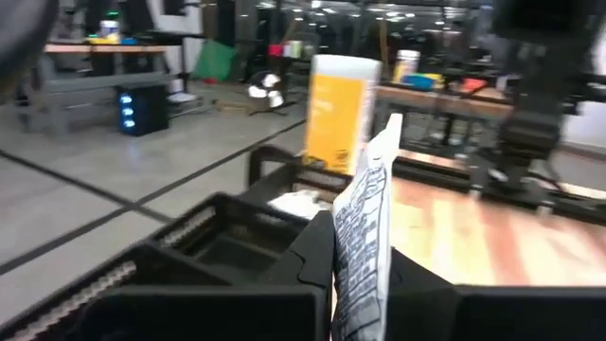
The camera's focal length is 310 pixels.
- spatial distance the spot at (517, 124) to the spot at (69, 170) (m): 2.73
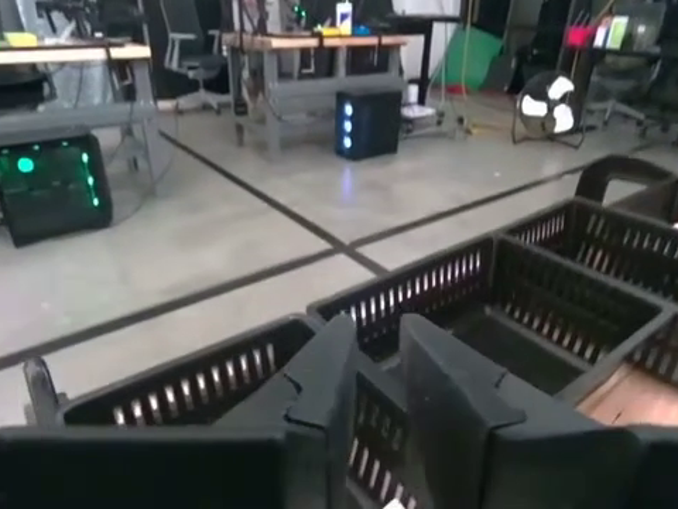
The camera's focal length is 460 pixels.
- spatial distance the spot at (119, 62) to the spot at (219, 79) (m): 1.80
